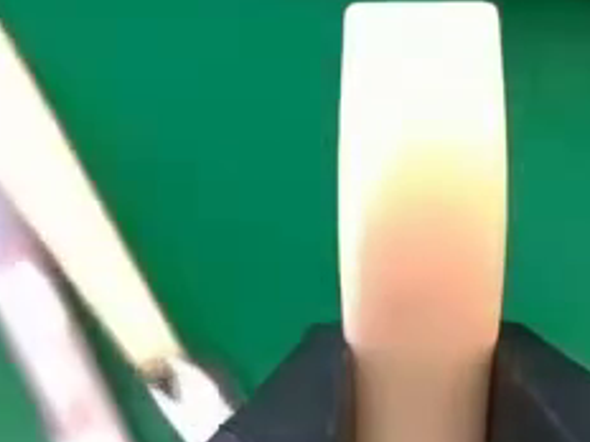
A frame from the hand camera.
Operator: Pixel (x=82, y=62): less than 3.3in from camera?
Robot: no
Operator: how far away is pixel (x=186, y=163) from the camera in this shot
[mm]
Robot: 197
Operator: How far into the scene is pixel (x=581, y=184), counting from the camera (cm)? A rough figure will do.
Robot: 19
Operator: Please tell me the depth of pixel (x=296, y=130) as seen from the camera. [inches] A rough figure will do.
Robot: 8
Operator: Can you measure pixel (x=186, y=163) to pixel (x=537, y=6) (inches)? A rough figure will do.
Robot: 4
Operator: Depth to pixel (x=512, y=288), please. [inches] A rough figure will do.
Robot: 7
